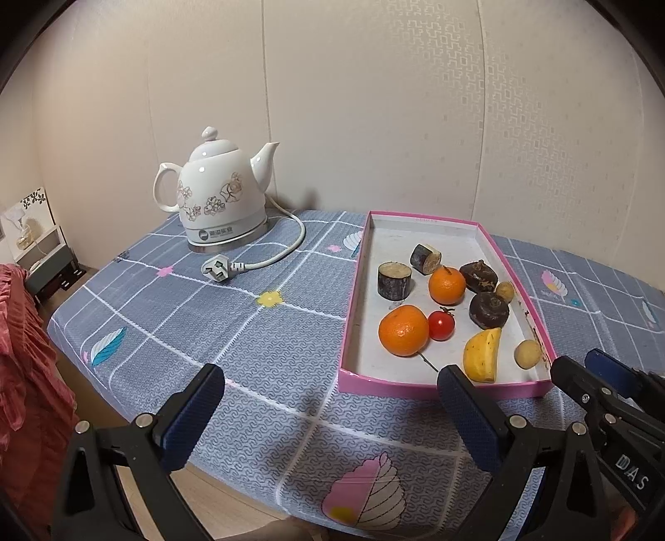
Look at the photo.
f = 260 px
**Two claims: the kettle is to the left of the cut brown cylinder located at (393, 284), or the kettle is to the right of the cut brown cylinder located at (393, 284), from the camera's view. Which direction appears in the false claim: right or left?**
Right

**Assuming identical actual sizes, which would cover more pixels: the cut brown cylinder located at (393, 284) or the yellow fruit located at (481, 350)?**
The yellow fruit

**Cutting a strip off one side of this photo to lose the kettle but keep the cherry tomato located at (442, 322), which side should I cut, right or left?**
Left

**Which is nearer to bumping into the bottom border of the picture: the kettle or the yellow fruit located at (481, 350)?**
The yellow fruit

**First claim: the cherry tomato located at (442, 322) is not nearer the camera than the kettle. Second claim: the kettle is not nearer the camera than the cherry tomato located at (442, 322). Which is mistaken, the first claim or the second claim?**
The first claim

